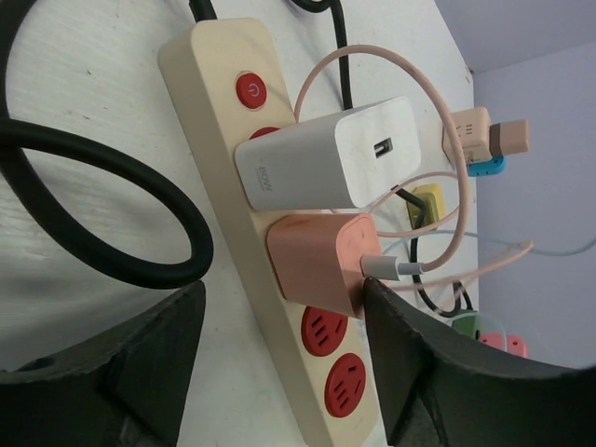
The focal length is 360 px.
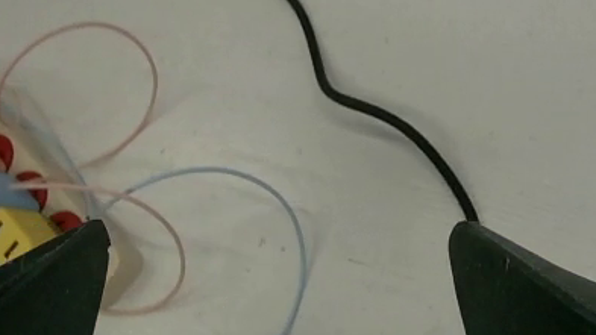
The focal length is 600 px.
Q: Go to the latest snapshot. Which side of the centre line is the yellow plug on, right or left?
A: left
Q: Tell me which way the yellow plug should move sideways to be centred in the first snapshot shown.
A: left
